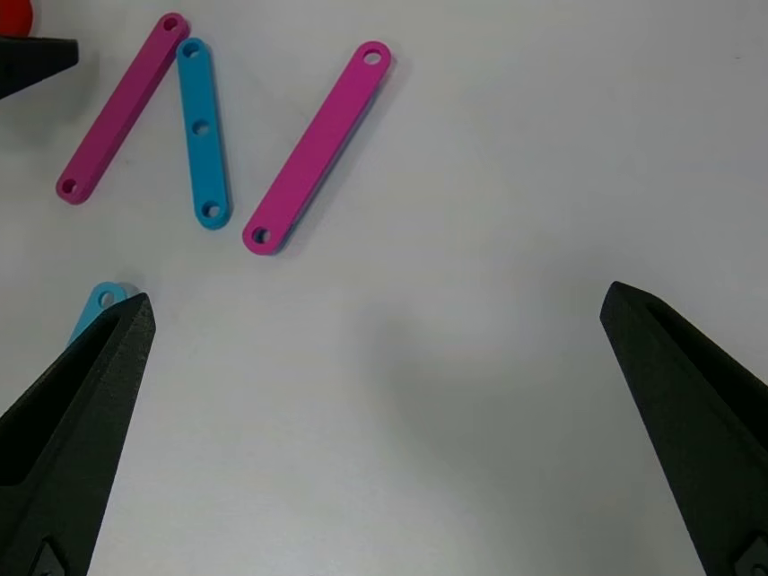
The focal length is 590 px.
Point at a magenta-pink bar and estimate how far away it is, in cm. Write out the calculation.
Location: (311, 160)
Opposite edges: (253, 252), (383, 45)
Size in pixels = √((383 - 253)² + (252 - 45)²) = 244 px
Actual size ≈ 13.1 cm
Depth = focal length · actual size / size in pixels = 590 · 13.1 / 244 = 31.7 cm
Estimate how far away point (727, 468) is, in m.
0.084
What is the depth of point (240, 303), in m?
0.299
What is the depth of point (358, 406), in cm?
27.7
